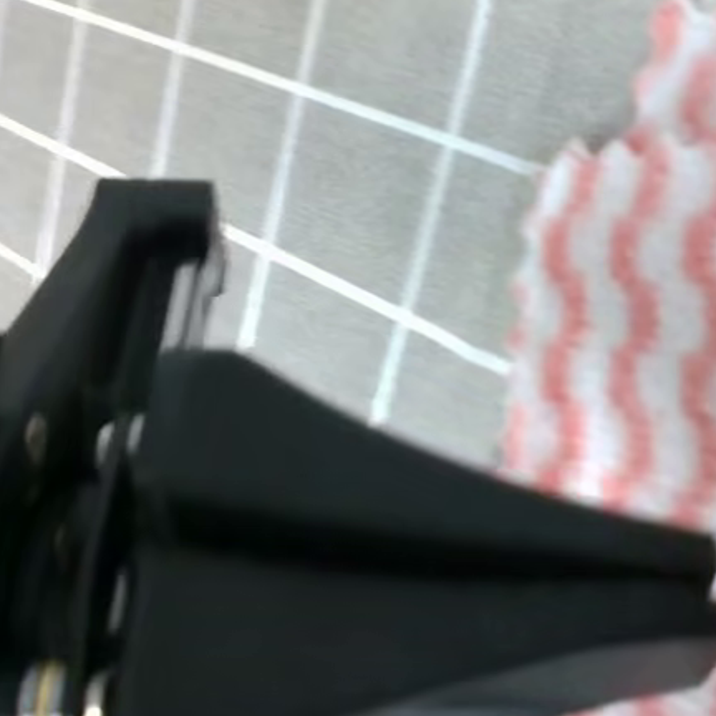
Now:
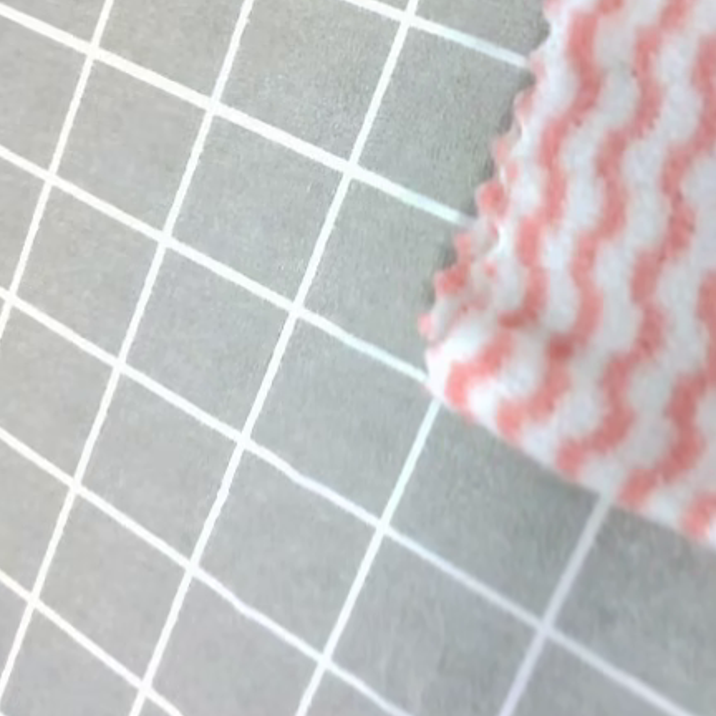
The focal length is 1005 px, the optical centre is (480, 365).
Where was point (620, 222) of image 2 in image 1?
[713, 385]
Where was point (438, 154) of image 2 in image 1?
[497, 300]
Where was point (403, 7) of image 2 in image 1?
[445, 129]
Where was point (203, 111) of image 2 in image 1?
[261, 257]
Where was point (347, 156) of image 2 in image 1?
[403, 303]
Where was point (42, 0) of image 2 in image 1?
[108, 145]
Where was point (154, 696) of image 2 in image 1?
out of view
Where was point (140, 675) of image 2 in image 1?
out of view
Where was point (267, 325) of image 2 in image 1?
hidden
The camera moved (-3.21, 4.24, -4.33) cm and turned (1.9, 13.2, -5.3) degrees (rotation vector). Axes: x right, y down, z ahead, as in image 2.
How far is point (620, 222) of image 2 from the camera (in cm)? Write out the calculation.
Same point in image 1: (713, 385)
Lens distortion: small
With the camera's turn undone = (713, 385) rotated by (-1.9, -13.2, 5.3) degrees = (474, 428)
Parallax in y = 428 − 222 = 206 px
Pixels from centre = 428 − 365 = 63 px
Depth = (focal length × move down − pixels from centre × move ahead) ÷ parallax = (1005 × 4.24 − 63 × (-4.33)) ÷ 206 = (4261.2 − (-272.79)) ÷ 206 = 4533.99 ÷ 206 = 22.0 cm
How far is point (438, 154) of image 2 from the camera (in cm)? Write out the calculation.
Same point in image 1: (497, 300)
Lens distortion: small
With the camera's turn undone = (497, 300) rotated by (-1.9, -13.2, 5.3) degrees = (267, 323)
Parallax in x = 267 − 438 = -171 px
Pixels from centre = 267 − 480 = -213 px
Depth = (focal length × move right − pixels from centre × move ahead) ÷ parallax = (1005 × (-3.21) − (-213) × (-4.33)) ÷ (-171) = (-3226.05 − 922.29) ÷ (-171) = -4148.34 ÷ (-171) = 24.3 cm
